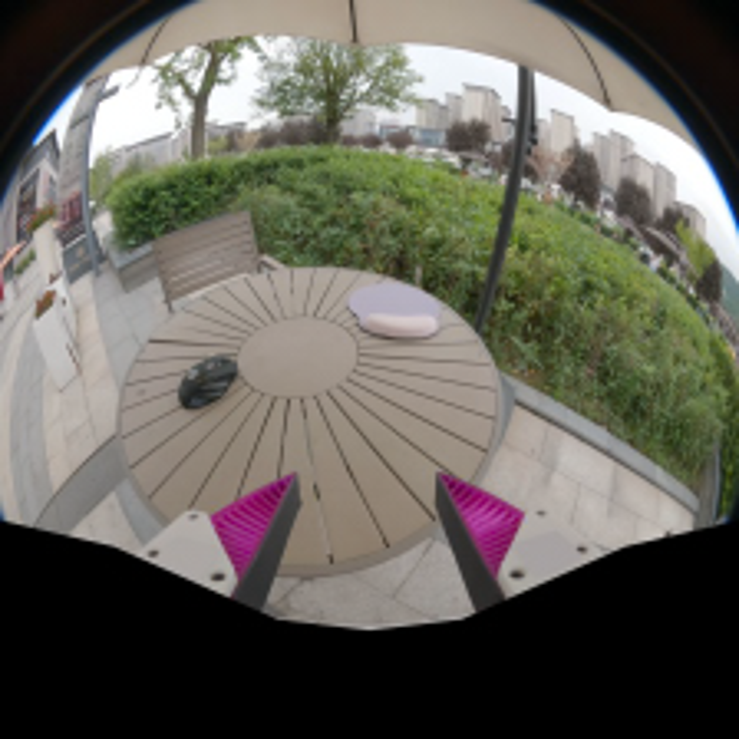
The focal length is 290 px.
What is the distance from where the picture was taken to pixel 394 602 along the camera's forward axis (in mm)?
788

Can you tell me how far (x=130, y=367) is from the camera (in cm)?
48.0

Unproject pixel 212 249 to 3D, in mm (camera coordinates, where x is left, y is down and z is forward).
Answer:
(690, -525, 1053)

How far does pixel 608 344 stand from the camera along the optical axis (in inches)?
53.22

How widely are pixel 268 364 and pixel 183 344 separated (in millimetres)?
232

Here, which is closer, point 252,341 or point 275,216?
point 252,341

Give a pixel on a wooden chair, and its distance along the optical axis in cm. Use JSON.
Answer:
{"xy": [209, 252], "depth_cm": 104.8}

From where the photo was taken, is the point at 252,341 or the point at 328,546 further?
the point at 252,341

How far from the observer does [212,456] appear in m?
0.374

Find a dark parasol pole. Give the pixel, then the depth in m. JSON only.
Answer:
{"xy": [506, 199], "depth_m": 0.768}

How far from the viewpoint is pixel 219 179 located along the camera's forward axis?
2641 mm

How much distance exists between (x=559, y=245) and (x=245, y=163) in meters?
3.676

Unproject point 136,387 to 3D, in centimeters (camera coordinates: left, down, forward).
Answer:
(48.0, 4.0, 44.6)

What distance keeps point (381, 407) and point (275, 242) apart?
8.279ft

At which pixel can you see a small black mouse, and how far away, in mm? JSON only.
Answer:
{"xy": [206, 381], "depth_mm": 440}

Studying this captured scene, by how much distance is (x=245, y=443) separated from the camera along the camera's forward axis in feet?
1.311

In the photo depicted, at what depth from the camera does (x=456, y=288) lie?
1.723 metres

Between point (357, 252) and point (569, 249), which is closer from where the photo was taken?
point (569, 249)

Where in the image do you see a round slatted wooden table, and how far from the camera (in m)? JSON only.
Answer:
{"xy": [315, 414], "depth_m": 0.456}

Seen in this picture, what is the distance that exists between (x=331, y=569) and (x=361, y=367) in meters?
0.356

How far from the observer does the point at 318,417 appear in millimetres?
451

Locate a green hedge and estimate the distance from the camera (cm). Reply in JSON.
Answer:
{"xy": [450, 232], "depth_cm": 168.4}
